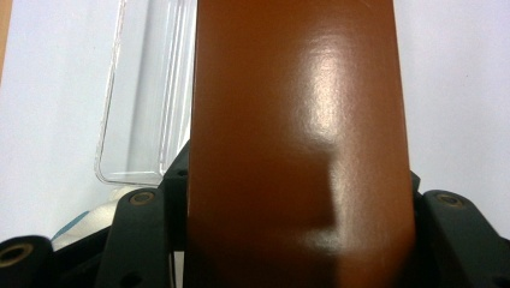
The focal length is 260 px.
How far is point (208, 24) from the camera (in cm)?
7.5
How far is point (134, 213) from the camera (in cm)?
6.8
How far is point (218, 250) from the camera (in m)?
0.069
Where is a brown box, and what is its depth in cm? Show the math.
Location: (297, 144)
Opposite edges: (191, 144), (407, 144)
Apparent size = 407 - 191 = 216 px
Physical size ~ 5.9 cm
Distance = focal length * physical size / apparent size = 260 * 5.9 / 216 = 7.1 cm
